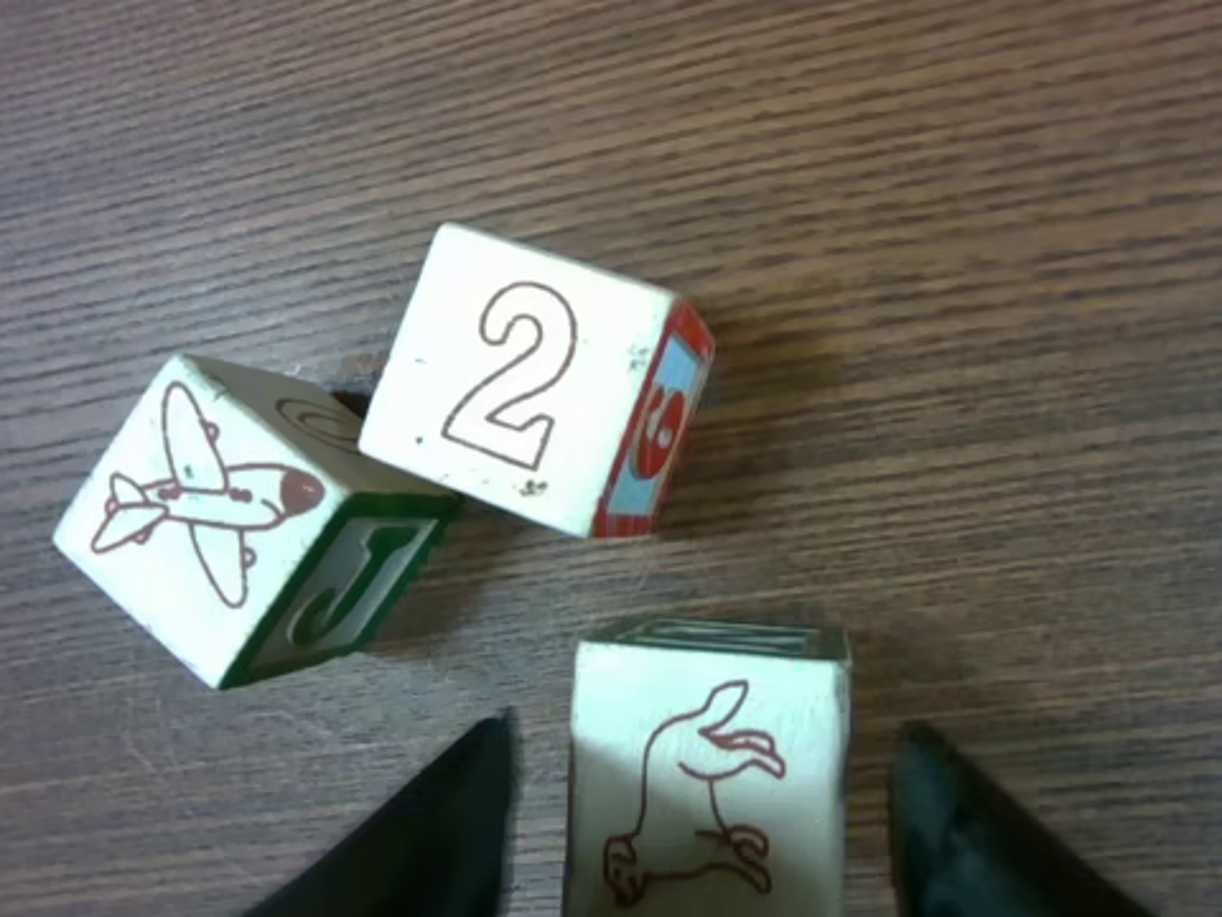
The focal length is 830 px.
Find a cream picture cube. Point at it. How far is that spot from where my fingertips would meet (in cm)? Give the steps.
Where the fingertips would meet: pixel (703, 760), depth ~ 9.5 cm
Cream picture cube: pixel (709, 699), depth ~ 8.5 cm
Ahead = object depth - fingertip depth = 8.5 - 9.5 = -1.0 cm
Right of the fingertips ~ 0.1 cm
Down from the fingertips ~ -1.0 cm
Distance = sqrt(ahead**2 + right**2 + down**2) = sqrt((-1.0)**2 + 0.1**2 + (-1.0)**2) = 1.4 cm
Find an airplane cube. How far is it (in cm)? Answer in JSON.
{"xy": [250, 536], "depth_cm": 9.6}
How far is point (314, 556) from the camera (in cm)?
9.7
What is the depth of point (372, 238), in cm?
13.1
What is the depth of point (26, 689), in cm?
13.4
